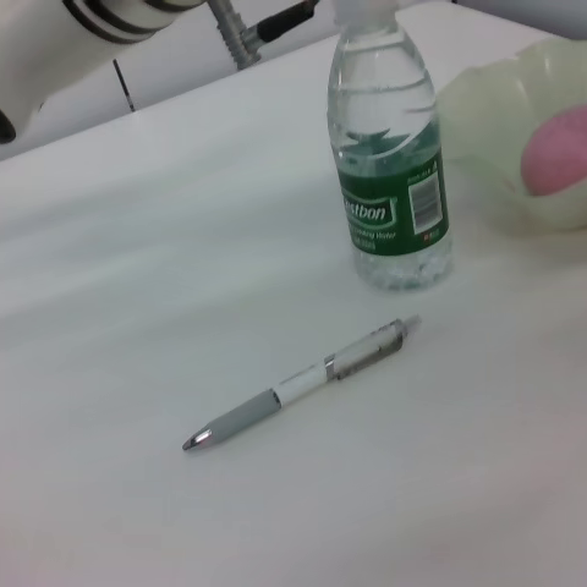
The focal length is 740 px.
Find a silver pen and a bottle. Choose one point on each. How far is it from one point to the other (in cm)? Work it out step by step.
Silver pen: pixel (382, 343), depth ≈ 40.4 cm
Bottle: pixel (382, 116), depth ≈ 38.4 cm
Difference in the image plane ≈ 11.8 cm
Depth difference = 40.4 − 38.4 = 2.0 cm
Straight-line distance = √(difference in the image plane² + depth difference²) = √(11.8² + 2.0²) = 12.0 cm
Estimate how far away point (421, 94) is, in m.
0.385
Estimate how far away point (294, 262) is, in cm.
50.4
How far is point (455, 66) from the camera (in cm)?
69.6
